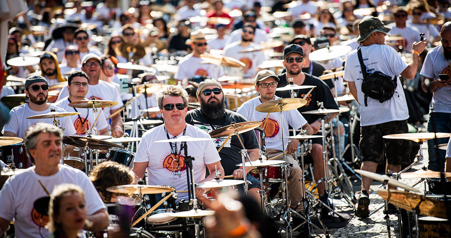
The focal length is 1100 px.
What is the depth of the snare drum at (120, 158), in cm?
1332.0
